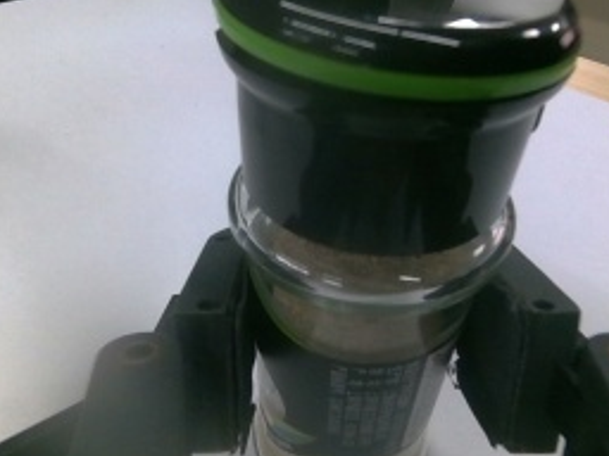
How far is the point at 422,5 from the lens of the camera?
4.5 centimetres

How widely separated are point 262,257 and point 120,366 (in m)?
0.022

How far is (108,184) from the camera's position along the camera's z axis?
20.7 cm

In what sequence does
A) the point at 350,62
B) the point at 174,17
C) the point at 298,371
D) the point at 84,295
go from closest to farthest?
the point at 350,62
the point at 298,371
the point at 84,295
the point at 174,17

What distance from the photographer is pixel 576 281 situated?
16.9cm

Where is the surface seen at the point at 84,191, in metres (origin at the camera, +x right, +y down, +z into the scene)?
(-0.087, -0.015, 0.204)

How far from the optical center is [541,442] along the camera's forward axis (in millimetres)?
75

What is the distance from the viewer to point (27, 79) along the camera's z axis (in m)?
0.279

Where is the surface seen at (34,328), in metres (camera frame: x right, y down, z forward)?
(-0.080, 0.030, 0.153)

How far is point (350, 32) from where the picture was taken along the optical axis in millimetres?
43

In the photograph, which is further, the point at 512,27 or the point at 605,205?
the point at 605,205

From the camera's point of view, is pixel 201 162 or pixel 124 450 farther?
pixel 201 162

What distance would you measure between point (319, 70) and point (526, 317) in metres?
0.046

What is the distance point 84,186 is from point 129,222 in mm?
32

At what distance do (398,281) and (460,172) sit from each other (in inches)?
0.59

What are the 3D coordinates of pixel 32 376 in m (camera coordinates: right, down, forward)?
(-0.075, 0.041, 0.141)

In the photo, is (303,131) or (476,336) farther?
(476,336)

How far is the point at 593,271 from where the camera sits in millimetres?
172

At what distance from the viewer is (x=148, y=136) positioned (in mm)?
236

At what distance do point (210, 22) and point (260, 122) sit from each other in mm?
319

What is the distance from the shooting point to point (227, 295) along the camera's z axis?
75 millimetres

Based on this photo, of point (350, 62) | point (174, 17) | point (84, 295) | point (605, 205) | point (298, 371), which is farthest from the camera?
point (174, 17)

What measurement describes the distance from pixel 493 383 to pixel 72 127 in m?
0.224
